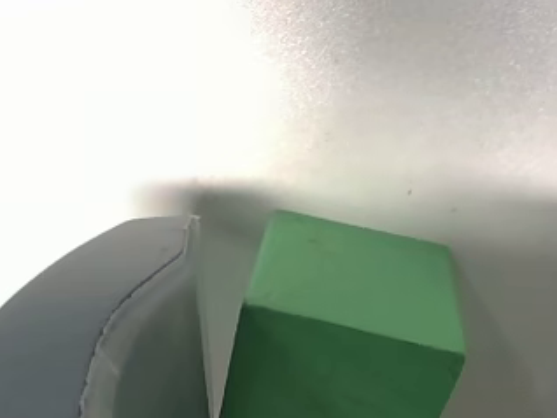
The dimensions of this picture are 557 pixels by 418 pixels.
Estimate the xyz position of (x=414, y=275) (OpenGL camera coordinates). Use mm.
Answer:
(27, -13, -139)

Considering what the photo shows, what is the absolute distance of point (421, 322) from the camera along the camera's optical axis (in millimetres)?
124

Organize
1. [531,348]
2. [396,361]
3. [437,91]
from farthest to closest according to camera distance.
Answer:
[531,348] → [437,91] → [396,361]

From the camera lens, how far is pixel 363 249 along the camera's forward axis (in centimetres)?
14.5

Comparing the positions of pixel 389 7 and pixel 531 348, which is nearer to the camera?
pixel 389 7

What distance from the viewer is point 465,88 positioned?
0.459 ft

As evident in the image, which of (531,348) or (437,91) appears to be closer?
(437,91)

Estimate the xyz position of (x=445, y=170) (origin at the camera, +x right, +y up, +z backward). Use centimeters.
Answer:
(3.4, 0.7, -14.7)

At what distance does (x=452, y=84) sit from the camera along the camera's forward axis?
0.140 metres

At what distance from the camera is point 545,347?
0.161 metres

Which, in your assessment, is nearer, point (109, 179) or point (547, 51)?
point (547, 51)

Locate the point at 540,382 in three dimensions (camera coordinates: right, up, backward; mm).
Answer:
(61, -41, -166)

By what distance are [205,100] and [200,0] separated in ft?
0.065

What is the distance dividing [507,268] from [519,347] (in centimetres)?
2.1

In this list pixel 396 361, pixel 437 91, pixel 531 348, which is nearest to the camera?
pixel 396 361

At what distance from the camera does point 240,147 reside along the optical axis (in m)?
0.151

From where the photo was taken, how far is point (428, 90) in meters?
0.141

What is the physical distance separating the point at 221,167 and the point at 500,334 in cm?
7.4

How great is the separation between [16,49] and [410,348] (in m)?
0.103

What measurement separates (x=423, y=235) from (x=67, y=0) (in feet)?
0.295

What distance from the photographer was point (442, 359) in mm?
120

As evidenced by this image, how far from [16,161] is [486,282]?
111 mm

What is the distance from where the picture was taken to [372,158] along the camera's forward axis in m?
0.148
